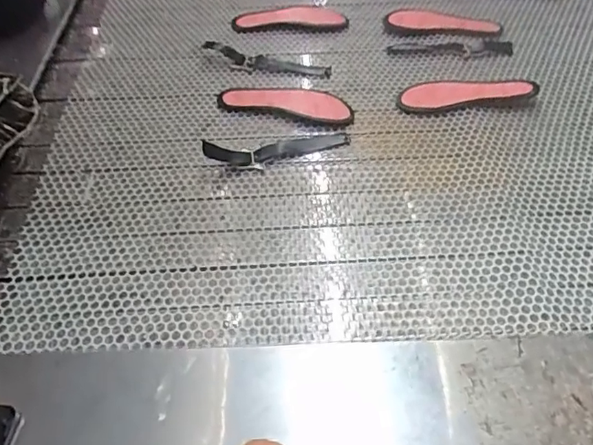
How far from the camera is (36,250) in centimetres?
79.4

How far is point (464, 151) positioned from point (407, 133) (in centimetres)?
9.7

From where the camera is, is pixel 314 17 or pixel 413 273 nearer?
pixel 413 273

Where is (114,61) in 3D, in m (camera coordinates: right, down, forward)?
(-0.376, -0.332, 1.130)

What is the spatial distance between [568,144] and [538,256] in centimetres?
25.0

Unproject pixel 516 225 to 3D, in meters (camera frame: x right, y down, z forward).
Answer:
(0.325, 0.004, 0.806)

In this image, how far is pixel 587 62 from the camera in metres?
1.046

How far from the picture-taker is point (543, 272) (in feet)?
2.477

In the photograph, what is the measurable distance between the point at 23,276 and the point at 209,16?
707mm

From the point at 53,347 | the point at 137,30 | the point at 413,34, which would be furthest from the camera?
the point at 137,30

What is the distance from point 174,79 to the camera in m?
1.058

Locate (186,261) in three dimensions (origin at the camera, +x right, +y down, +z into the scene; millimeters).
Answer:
(-156, 56, 777)

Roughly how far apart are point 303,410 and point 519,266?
1.207 ft

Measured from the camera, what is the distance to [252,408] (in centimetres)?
62.3

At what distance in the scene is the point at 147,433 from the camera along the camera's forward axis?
0.583 meters

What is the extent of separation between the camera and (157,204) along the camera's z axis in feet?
2.765

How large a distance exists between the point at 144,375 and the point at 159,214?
28.1 centimetres

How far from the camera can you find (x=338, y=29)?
3.574 feet

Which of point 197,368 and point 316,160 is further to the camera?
point 316,160

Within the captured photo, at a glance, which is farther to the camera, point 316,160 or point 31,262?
point 316,160

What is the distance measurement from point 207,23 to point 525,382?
3.172ft

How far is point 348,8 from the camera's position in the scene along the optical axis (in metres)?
1.126

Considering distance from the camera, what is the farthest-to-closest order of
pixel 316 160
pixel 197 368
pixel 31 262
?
pixel 316 160 > pixel 31 262 > pixel 197 368
